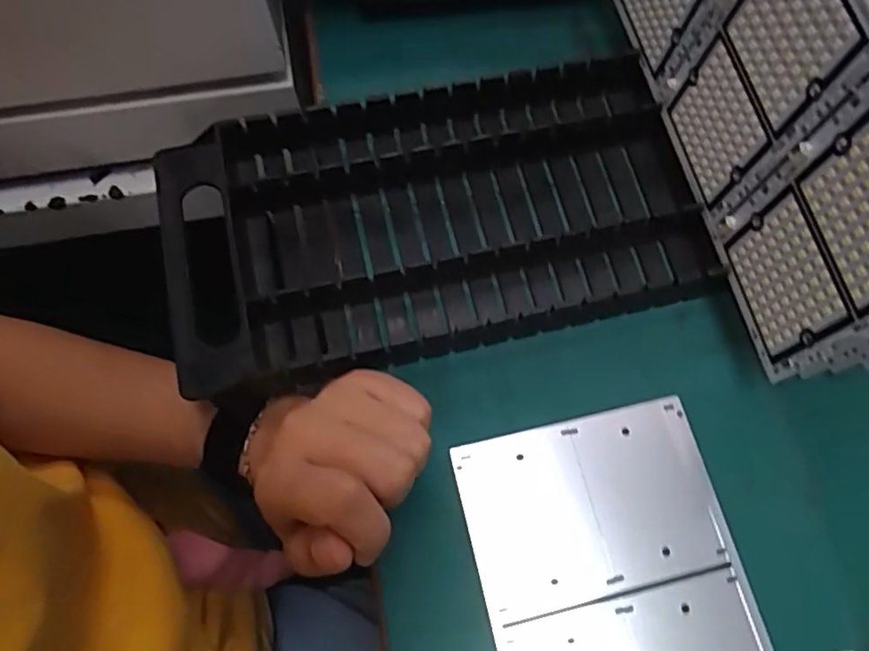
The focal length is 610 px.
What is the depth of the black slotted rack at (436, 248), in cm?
31.6
